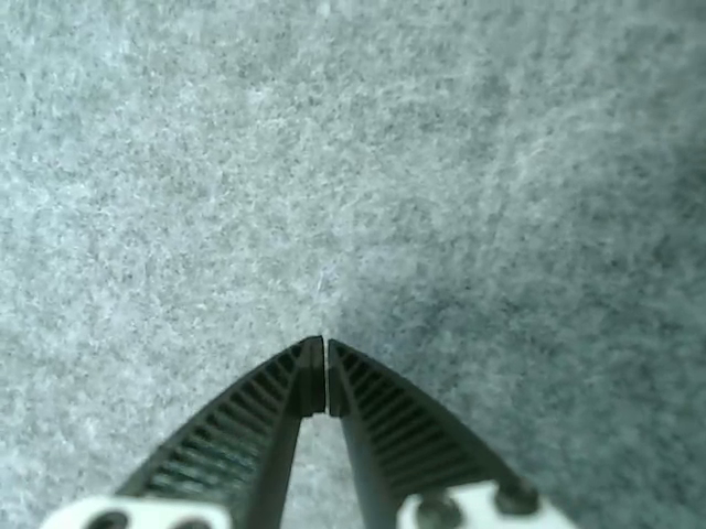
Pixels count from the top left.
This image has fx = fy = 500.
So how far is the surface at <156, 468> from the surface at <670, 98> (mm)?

121 millimeters

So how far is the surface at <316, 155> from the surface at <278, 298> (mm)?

39 millimeters

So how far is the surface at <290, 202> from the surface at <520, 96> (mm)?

61 millimeters

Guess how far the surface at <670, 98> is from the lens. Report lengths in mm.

102 millimeters

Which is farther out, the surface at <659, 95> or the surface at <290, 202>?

the surface at <290, 202>

